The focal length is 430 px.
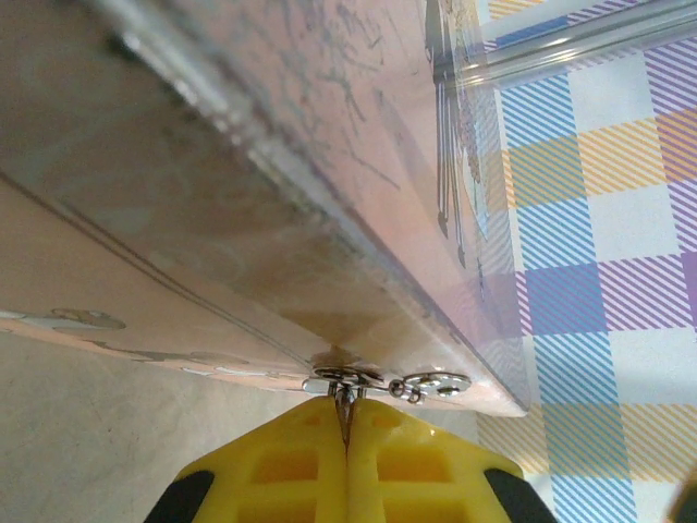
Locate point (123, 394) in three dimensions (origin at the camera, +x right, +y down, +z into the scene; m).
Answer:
(-0.055, 0.033, 0.107)

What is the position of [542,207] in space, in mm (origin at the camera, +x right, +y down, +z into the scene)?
(275, -76, 584)

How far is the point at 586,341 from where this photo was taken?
0.544 meters

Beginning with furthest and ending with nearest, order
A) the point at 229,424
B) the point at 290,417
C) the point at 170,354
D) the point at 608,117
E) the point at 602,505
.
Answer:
the point at 608,117
the point at 602,505
the point at 229,424
the point at 170,354
the point at 290,417

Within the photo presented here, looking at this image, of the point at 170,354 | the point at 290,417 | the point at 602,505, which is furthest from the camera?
the point at 602,505

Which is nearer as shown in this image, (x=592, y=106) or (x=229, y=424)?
(x=229, y=424)

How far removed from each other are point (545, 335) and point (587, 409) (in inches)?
4.02

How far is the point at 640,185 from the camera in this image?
1.760 feet

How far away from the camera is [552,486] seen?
0.542 meters

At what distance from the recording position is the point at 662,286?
515 millimetres

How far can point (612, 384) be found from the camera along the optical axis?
526mm

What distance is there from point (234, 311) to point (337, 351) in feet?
0.080

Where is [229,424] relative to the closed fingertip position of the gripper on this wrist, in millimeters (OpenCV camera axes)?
(-38, 18, 47)

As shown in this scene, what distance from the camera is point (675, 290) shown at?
1.670 ft

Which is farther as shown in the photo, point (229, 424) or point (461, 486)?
point (229, 424)

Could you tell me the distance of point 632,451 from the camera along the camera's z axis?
0.510 m

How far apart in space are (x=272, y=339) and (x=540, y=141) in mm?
619

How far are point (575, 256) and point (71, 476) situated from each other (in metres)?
0.597

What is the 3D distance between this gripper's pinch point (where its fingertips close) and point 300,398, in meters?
0.090

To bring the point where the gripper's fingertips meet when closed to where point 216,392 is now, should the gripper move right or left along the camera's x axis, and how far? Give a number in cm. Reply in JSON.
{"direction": "left", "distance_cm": 4.1}

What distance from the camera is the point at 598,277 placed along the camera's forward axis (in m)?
0.546

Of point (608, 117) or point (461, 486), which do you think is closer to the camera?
point (461, 486)

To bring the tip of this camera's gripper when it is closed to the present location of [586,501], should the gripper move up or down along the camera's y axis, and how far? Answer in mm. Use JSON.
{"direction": "down", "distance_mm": 261}

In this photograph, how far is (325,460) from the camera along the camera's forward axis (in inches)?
2.64

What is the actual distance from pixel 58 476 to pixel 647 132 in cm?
67.0

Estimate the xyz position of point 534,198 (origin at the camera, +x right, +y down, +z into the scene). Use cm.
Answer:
(26.6, -8.9, 59.0)

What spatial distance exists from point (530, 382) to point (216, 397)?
529 millimetres
